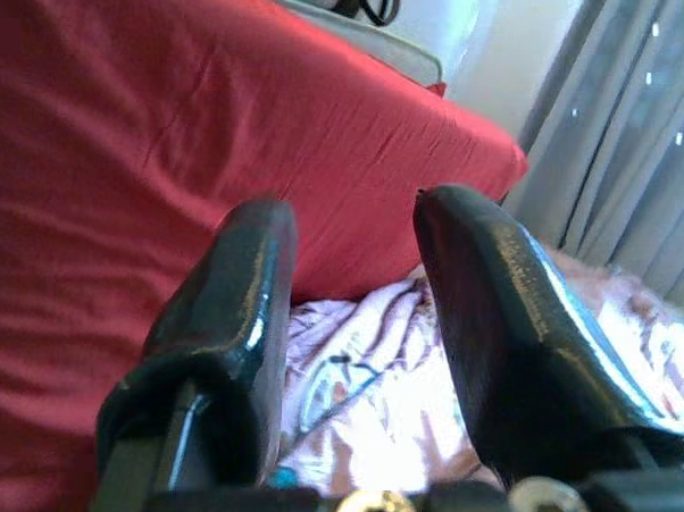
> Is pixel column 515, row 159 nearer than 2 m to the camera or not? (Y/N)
Y
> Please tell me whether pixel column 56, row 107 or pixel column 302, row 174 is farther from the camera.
I think pixel column 302, row 174.
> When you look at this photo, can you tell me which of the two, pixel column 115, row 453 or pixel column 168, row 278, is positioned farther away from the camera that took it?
Farther: pixel column 168, row 278
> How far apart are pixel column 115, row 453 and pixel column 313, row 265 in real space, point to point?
My estimate is 0.543 m.
